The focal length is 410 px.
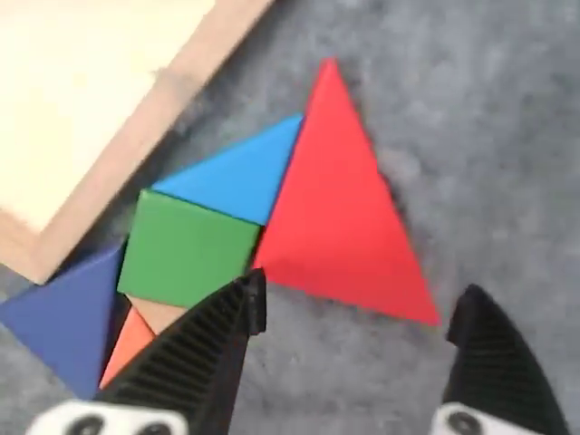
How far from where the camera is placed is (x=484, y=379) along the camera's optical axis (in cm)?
8.3

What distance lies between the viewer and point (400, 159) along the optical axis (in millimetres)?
123

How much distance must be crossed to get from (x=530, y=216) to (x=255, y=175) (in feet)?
0.299

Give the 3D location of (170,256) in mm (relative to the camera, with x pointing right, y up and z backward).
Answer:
(-34, -13, -121)

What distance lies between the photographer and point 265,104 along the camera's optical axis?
0.376 ft

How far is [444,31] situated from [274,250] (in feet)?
0.250

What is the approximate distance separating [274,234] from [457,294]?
0.071 m

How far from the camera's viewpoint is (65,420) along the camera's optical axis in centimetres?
7.0

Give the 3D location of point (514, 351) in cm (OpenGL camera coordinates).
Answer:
(4.9, -3.0, -8.9)

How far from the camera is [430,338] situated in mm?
151

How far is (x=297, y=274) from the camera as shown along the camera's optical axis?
0.127 meters

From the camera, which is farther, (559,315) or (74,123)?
(559,315)

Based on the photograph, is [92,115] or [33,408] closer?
[92,115]

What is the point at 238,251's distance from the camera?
4.82 inches

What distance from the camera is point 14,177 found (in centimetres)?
11.3

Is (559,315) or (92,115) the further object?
(559,315)

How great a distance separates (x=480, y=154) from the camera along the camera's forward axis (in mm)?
125

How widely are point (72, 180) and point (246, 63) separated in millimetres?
58

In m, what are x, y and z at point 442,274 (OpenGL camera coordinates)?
(0.054, -0.021, -0.141)

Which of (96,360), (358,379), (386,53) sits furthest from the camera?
(358,379)

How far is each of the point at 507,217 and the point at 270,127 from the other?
3.27 inches

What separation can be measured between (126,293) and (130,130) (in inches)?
1.95

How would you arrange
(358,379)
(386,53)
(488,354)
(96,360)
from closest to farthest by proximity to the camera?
(488,354)
(386,53)
(96,360)
(358,379)
